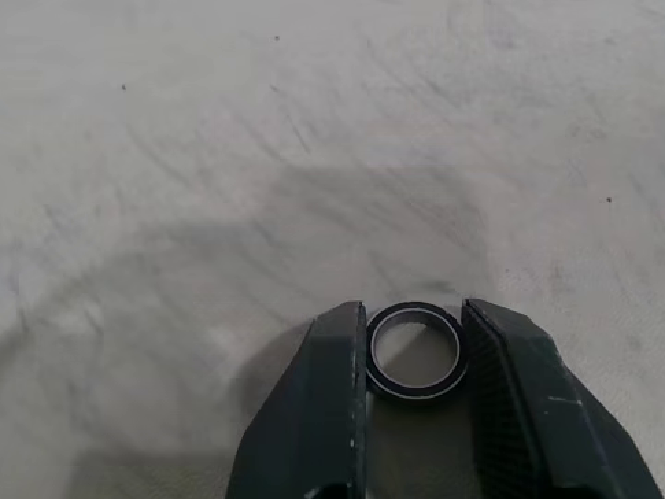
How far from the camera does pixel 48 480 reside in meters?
0.093

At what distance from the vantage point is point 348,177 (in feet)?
0.428

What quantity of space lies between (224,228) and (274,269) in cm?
1.7

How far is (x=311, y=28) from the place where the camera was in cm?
16.8

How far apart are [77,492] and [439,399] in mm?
63

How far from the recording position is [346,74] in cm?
15.3

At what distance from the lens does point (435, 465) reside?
0.282 feet

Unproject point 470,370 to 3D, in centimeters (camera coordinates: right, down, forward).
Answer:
(2.5, 2.2, 9.6)

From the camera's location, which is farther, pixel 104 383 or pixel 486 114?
pixel 486 114

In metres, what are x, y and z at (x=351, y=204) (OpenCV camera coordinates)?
(0.005, -0.010, 0.125)

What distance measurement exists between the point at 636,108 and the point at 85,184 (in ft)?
0.464

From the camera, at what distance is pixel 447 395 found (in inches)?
3.67

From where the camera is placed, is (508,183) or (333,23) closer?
(508,183)

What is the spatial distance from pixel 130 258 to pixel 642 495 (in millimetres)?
105

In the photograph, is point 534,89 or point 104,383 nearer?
point 104,383

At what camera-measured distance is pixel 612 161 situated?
0.415 feet

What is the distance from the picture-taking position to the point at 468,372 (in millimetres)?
98
